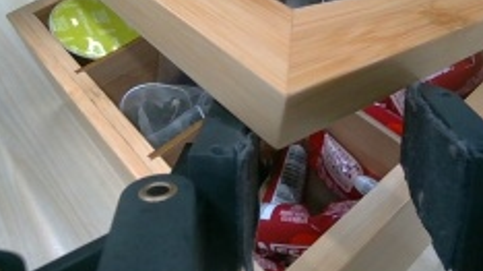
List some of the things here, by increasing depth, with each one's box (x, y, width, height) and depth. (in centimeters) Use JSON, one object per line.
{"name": "red snack packet", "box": [256, 203, 64, 54], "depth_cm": 17.8}
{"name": "red snack packet", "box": [310, 201, 47, 33], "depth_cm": 17.9}
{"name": "red snack packet", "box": [363, 103, 40, 34], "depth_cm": 18.3}
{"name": "red snack packet", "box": [308, 130, 72, 69], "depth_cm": 19.9}
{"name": "red snack packet", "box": [262, 143, 46, 62], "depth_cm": 21.2}

